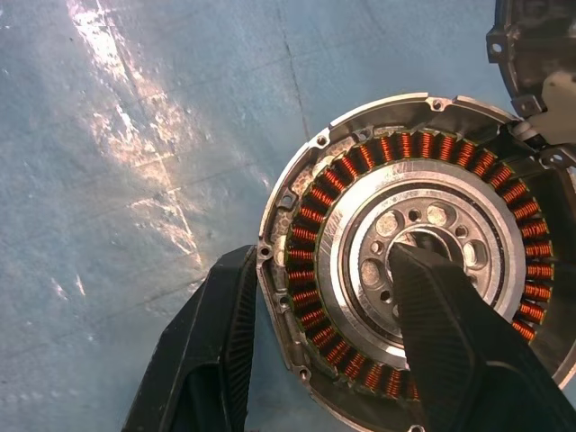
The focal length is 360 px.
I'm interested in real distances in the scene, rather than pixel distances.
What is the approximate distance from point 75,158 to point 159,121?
32 millimetres

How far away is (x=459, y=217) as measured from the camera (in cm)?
10.7

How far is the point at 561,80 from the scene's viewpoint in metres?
0.089

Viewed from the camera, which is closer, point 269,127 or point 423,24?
point 269,127

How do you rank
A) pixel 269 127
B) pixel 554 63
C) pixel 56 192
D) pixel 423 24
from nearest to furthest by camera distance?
pixel 554 63, pixel 56 192, pixel 269 127, pixel 423 24

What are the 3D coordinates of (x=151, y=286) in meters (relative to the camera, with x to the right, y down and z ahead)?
(-0.044, 0.023, 0.117)

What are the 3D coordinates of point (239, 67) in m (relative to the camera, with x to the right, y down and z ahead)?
(-0.018, -0.061, 0.146)

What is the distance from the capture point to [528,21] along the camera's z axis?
89 mm

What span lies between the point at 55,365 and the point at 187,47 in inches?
4.85

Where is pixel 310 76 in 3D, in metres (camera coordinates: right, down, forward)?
(0.011, -0.060, 0.154)

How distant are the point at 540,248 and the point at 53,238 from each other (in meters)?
0.154

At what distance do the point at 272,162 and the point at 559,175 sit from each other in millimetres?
93

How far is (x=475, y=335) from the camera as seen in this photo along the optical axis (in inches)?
2.41

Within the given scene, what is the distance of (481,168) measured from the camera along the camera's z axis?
0.109m

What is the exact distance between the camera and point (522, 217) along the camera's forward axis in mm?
109

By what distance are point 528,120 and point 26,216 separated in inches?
6.12

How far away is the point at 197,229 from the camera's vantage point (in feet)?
0.409

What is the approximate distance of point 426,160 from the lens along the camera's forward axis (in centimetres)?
10.8

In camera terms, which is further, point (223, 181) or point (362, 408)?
point (223, 181)

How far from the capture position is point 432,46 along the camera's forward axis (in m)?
0.174

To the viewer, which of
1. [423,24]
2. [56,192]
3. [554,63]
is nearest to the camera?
[554,63]

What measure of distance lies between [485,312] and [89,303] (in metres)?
0.110
